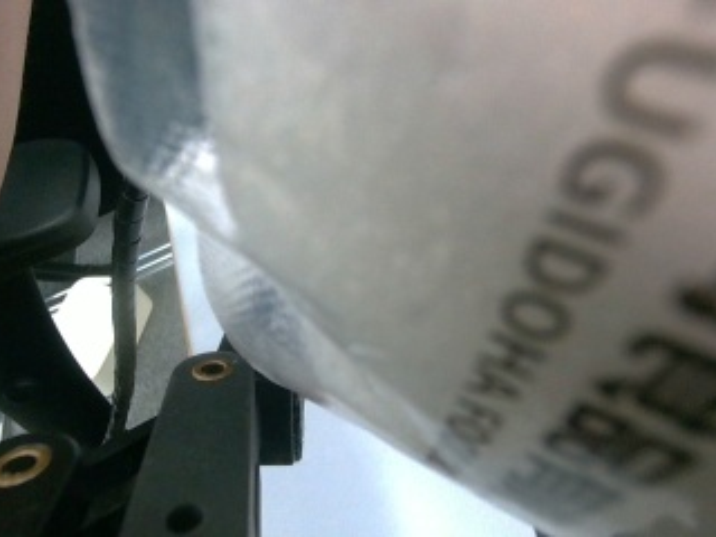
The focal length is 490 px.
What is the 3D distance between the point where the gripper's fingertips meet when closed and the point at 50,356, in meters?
0.30

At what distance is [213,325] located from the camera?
275mm

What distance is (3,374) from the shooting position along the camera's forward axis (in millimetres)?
306

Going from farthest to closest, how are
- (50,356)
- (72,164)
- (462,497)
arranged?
(50,356), (72,164), (462,497)

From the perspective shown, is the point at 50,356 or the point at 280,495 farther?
the point at 50,356

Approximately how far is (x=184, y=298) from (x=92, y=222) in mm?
75

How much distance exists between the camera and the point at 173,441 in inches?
2.61

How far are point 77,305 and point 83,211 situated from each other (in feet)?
3.50

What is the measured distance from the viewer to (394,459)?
211 millimetres

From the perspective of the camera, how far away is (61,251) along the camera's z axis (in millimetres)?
228

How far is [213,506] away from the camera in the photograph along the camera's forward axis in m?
0.06

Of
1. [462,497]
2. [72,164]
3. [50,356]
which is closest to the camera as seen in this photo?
[462,497]

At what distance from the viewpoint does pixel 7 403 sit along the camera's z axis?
1.062 feet

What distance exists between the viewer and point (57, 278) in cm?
120.4

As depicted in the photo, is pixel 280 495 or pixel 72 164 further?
pixel 72 164

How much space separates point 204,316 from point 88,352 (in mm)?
939

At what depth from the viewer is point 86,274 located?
3.956ft

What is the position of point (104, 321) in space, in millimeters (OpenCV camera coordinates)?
(-586, 121, 1085)

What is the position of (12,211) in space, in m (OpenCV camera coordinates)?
(-0.168, -0.028, 0.226)

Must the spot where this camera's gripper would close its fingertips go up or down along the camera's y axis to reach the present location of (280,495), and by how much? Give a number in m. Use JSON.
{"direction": "down", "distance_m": 0.094}

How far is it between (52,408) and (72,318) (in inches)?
35.22

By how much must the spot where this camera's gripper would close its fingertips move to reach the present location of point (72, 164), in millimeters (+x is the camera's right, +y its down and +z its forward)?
(-153, -61, 135)

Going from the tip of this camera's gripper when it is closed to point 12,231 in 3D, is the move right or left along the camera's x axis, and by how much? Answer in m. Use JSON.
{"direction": "left", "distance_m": 0.164}

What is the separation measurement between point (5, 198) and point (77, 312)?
1030mm

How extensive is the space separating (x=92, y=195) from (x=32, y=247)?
39mm

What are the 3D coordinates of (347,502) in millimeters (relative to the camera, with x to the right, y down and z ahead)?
(-5, 99, 205)
